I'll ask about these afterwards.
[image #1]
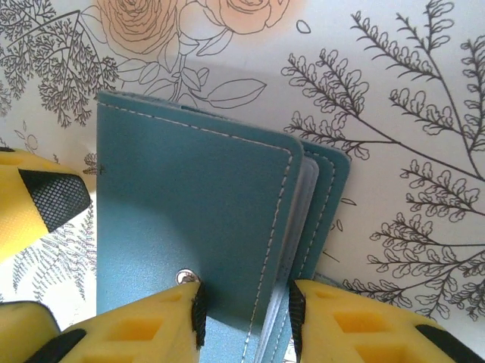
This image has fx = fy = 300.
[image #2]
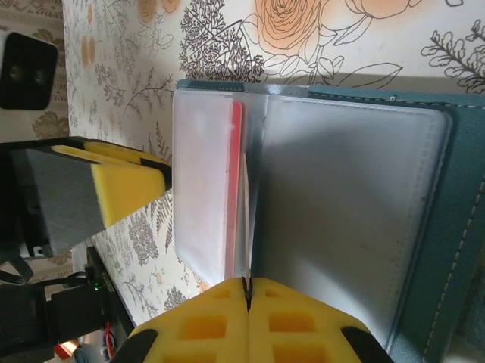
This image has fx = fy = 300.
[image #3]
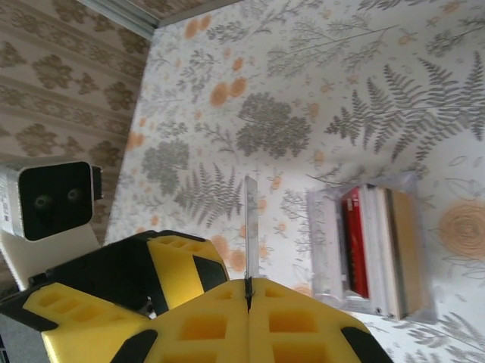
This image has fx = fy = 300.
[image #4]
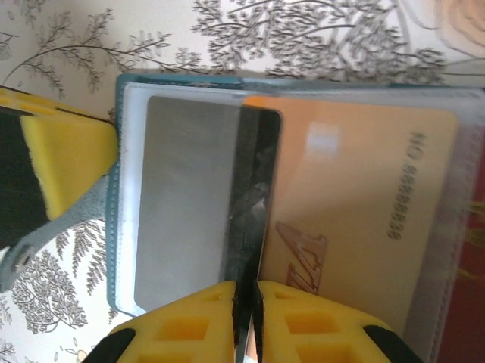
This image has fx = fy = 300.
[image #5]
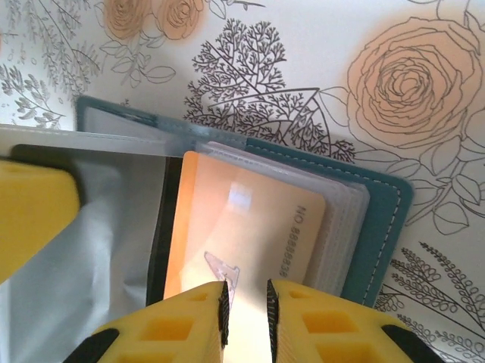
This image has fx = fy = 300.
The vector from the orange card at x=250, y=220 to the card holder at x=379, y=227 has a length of 4.2 cm.
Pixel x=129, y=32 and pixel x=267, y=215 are 12.9 cm apart.
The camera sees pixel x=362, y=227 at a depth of 9.7 cm.
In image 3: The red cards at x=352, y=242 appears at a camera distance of 23.7 cm.
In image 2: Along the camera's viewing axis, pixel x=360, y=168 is 8.8 cm out.
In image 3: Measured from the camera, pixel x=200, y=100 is 49.8 cm away.
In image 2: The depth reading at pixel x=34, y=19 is 49.5 cm.
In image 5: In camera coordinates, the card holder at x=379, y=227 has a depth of 9.5 cm.
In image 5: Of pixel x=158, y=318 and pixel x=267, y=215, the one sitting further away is pixel x=267, y=215.
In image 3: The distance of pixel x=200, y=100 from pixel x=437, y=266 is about 40.3 cm.
